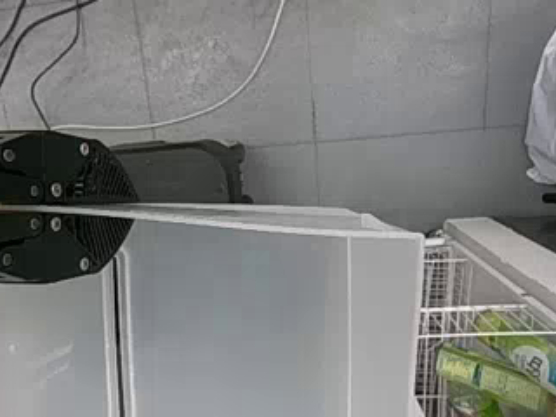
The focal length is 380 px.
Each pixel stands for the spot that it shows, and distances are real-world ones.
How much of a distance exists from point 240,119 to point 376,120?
13.15 inches

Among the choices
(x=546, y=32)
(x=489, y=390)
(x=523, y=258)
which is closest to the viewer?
(x=489, y=390)

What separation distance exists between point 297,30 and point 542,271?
703mm

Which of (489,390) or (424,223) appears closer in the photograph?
(489,390)

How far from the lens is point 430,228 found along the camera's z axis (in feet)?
3.304

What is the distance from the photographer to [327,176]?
977 millimetres

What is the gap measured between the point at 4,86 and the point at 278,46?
0.724 meters

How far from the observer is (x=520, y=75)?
91.5cm

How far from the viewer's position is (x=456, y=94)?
3.039 feet

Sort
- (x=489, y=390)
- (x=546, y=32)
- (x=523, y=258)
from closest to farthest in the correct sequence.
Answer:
1. (x=489, y=390)
2. (x=523, y=258)
3. (x=546, y=32)

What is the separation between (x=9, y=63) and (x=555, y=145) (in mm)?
1306

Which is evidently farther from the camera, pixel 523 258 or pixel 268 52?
pixel 268 52

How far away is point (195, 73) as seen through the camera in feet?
3.020

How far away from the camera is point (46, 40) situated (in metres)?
0.902

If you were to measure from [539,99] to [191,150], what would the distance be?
2.586 feet

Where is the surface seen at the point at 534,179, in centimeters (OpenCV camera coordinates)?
(62.7, -7.1, 97.1)

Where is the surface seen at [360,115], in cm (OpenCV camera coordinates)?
(20.0, -22.8, 94.0)

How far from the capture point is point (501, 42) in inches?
35.36

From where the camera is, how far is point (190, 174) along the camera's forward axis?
64.4 cm

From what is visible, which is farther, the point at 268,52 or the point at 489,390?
the point at 268,52

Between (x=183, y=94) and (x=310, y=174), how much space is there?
380mm

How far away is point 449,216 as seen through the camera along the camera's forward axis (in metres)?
0.998

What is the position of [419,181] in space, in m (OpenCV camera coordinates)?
(0.354, -0.068, 0.978)
